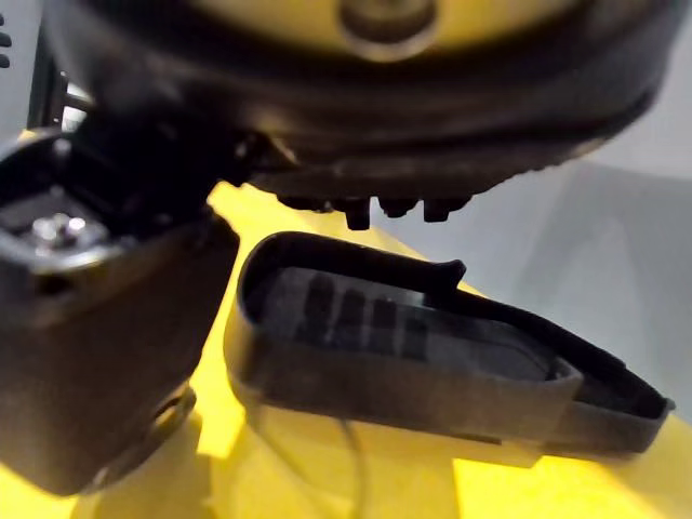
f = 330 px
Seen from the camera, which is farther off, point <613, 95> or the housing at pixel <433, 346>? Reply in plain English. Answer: The housing at pixel <433, 346> is deeper.
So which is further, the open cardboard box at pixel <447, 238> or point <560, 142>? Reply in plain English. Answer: I can't tell, because I don't see any open cardboard box.
